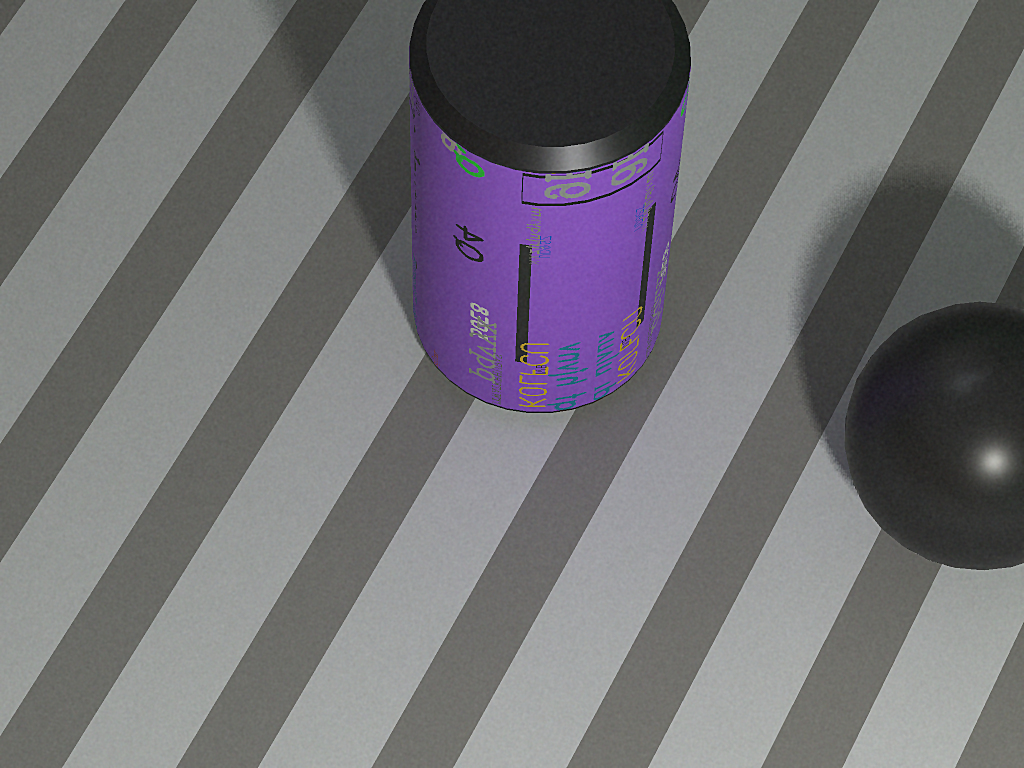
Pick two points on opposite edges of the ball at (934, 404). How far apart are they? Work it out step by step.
Physical size ≈ 6.1 cm
Opposite edges: (934, 311), (934, 561)
Size in the image = 561 − 311 = 250 px
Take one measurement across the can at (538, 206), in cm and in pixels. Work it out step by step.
Physical size ≈ 6.5 cm
Opposite edges: (411, 206), (674, 206)
Size in the image = 674 − 411 = 263 px
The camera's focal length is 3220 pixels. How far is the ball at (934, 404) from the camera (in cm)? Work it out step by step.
Distance = focal length × physical size ÷ size in the image = 3220 × 6.1 ÷ 250 = 78.6 cm
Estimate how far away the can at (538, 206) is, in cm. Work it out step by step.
Distance = focal length × physical size ÷ size in the image = 3220 × 6.5 ÷ 263 = 79.6 cm
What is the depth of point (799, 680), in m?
0.804
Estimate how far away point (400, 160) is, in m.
0.878
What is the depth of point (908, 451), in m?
0.775
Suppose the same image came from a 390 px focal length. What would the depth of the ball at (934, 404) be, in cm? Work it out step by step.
Distance = focal length × physical size ÷ size in the image = 390 × 6.1 ÷ 250 = 9.5 cm
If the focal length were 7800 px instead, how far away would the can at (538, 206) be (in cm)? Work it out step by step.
Distance = focal length × physical size ÷ size in the image = 7800 × 6.5 ÷ 263 = 192.8 cm
